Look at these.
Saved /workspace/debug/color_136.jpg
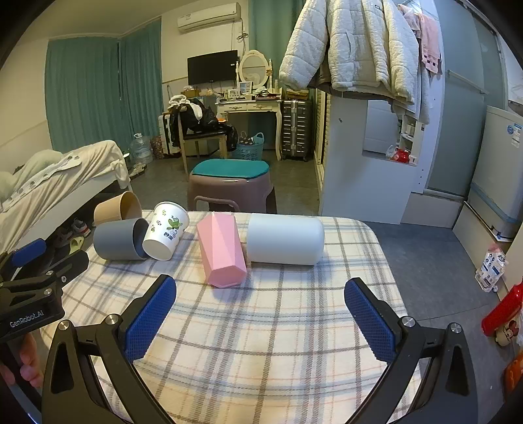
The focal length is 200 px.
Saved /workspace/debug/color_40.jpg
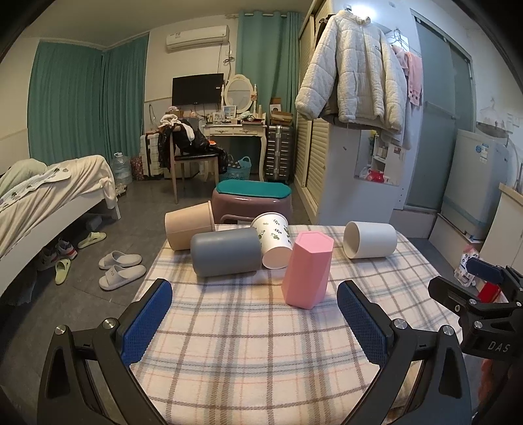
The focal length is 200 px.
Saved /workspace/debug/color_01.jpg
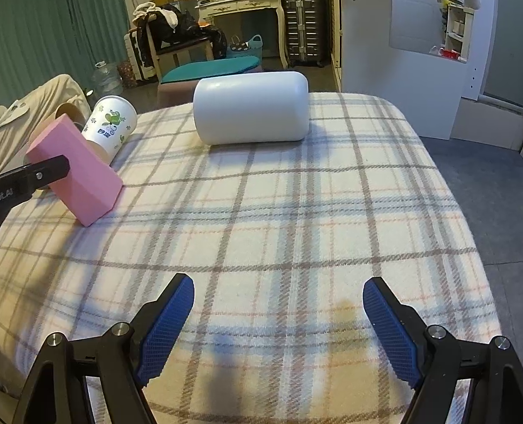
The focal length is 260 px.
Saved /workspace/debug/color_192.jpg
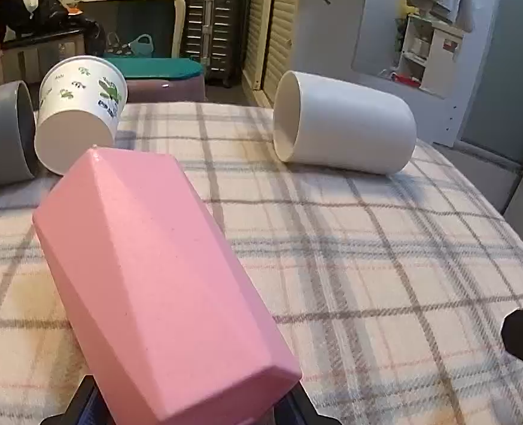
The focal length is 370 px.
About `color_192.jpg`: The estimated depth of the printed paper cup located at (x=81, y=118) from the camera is 8.1 inches.
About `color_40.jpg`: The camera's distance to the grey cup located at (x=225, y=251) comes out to 11.3 inches.
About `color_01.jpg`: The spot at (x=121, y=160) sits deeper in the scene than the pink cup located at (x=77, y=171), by 4.0 inches.
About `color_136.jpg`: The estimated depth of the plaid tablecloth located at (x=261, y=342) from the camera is 7.7 inches.
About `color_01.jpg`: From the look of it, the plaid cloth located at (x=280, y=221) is 7.1 inches from the camera.
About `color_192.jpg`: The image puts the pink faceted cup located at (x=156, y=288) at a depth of 3.5 inches.
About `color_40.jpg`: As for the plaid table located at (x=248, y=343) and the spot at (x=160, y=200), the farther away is the spot at (x=160, y=200).
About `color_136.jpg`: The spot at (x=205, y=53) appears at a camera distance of 77.5 inches.
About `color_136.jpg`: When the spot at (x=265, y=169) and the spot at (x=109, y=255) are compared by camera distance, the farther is the spot at (x=265, y=169).
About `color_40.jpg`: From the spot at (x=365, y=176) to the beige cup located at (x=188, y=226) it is 48.9 inches.
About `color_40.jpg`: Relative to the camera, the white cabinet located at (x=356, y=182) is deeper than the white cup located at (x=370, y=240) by 33.7 inches.
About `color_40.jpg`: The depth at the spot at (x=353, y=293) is 3.5 inches.
